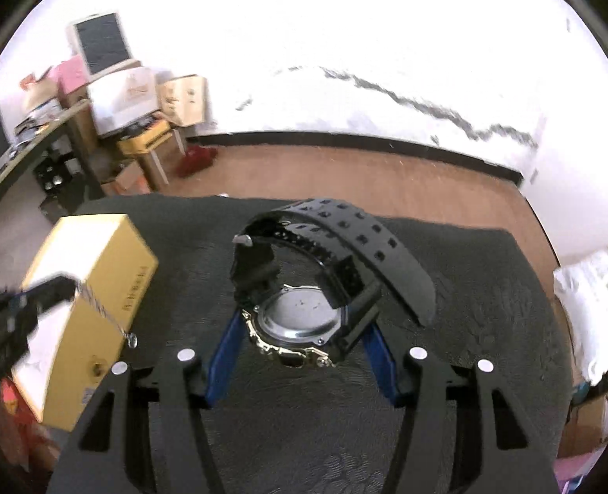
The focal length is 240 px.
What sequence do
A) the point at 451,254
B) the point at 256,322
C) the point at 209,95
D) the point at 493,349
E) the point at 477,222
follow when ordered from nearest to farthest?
the point at 256,322 → the point at 493,349 → the point at 451,254 → the point at 477,222 → the point at 209,95

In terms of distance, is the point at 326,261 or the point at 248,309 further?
the point at 248,309

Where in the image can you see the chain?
(99,309)

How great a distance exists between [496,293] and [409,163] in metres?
1.243

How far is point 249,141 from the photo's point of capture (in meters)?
1.511

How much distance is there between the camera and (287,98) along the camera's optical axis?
4.078 ft

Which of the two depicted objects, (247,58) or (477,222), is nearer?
(477,222)

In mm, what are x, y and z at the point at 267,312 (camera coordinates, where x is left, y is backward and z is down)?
(17, -109, 30)

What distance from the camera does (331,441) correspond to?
17.8cm

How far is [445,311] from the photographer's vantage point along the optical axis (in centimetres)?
26.1

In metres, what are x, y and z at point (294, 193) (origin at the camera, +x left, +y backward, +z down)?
(0.049, -1.166, -0.264)

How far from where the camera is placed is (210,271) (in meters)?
0.321

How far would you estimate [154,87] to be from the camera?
1051 millimetres

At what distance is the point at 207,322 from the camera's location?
270 mm

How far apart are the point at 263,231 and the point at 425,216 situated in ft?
3.634

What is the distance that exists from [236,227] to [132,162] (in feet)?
3.716

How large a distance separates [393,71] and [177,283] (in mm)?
1386

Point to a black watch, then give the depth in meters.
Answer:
[297,312], 0.106 meters

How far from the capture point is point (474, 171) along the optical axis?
1.269 meters
